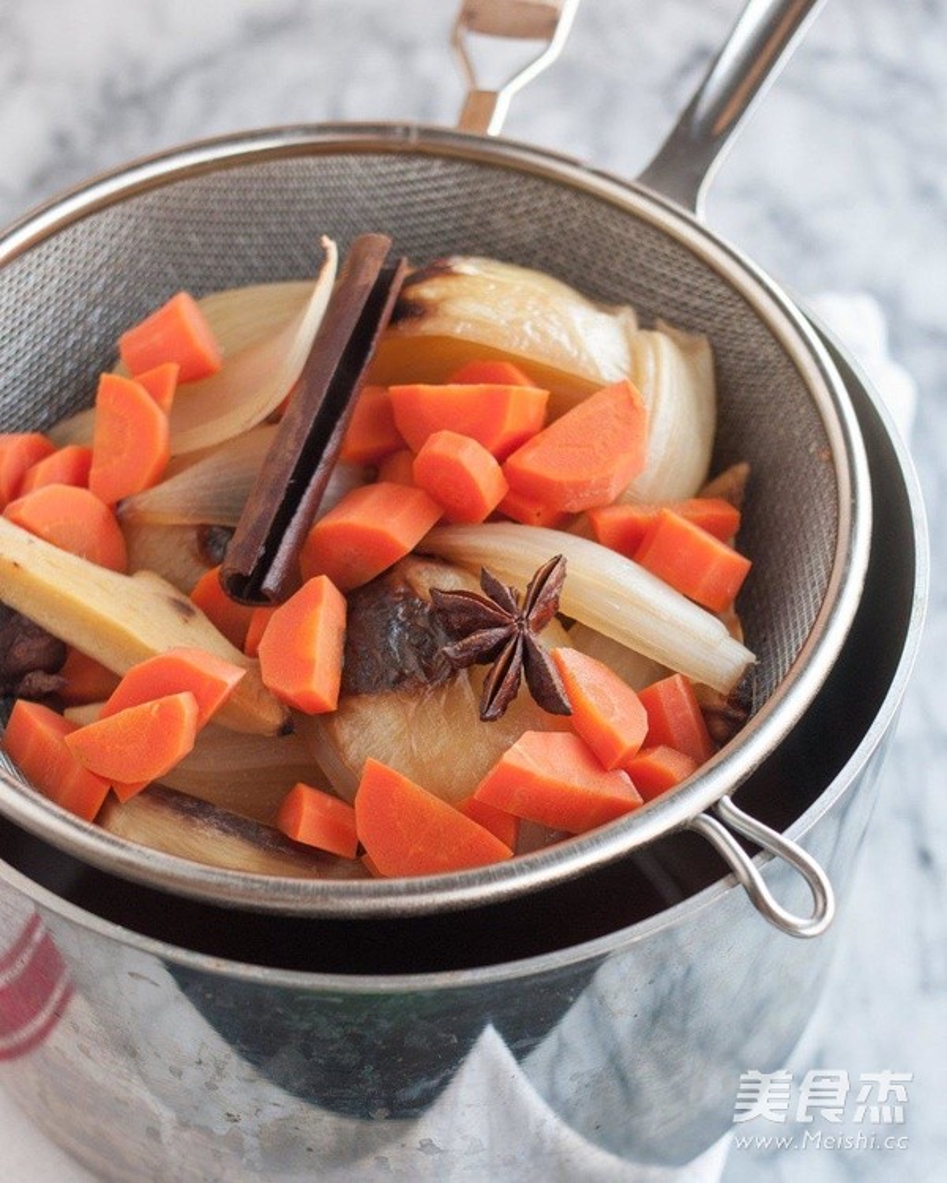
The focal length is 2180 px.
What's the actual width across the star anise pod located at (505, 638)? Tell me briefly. The real-world width of the star anise pod located at (505, 638) is close to 1.1 inches.
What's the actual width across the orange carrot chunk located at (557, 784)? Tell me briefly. The real-world width of the orange carrot chunk located at (557, 784) is close to 0.6 inches.
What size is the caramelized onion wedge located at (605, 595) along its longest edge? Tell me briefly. Judging from the image, the caramelized onion wedge located at (605, 595) is about 2.5 inches long.
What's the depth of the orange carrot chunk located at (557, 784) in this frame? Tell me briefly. Looking through the camera, the orange carrot chunk located at (557, 784) is about 14.7 inches away.
